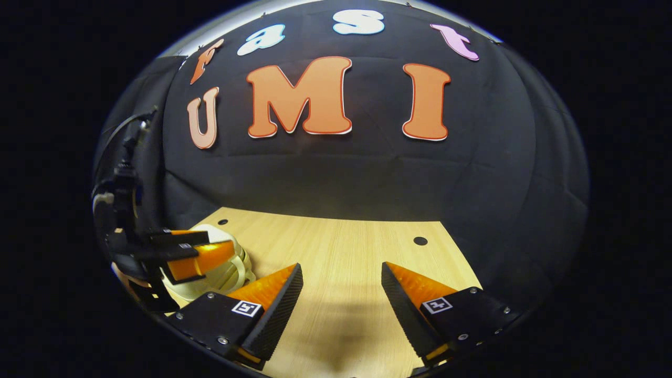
The vector from the point at (278, 107) to the suitcase at pixel (234, 265) has a length of twenty-one inches.
Ranking the point at (278, 107) and the suitcase at pixel (234, 265) by depth, the farther comes out as the point at (278, 107).
Going straight from the point at (442, 101) to the table at pixel (340, 241) covers twenty-six inches.
The extra depth of the point at (273, 158) over the point at (436, 98) is seven inches.
Looking at the point at (442, 101) and the point at (363, 204), the camera sits closer to the point at (442, 101).
The table at pixel (340, 241) has a depth from the camera of twenty-three inches.
